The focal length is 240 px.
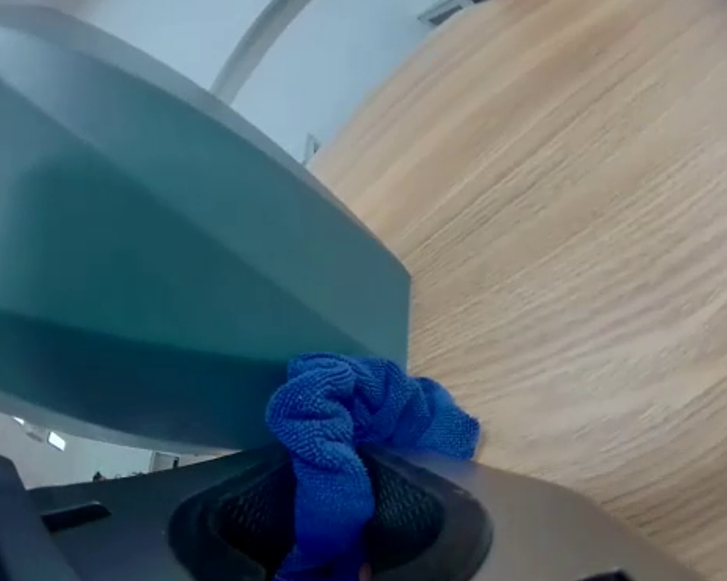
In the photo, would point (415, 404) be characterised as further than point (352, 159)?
No

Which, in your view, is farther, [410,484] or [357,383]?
[357,383]

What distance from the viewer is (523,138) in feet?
0.455

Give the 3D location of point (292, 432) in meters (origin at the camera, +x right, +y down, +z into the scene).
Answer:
(-0.023, 0.048, 0.069)

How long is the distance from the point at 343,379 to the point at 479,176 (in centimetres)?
15.6

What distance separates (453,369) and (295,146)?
206.6 centimetres

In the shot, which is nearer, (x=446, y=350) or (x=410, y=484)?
(x=410, y=484)

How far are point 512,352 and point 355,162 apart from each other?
346 mm

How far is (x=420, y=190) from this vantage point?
0.190m

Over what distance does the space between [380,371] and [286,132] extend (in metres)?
2.072

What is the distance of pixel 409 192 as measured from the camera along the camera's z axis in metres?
0.201

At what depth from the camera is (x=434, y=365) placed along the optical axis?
0.400ft

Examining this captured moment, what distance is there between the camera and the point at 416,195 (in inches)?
7.49

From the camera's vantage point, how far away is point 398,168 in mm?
235

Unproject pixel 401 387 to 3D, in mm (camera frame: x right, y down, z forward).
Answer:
(17, 41, 97)

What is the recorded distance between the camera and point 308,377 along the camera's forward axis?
0.078 m

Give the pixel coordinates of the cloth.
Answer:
(354, 410)

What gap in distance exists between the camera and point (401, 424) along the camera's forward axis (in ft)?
0.321
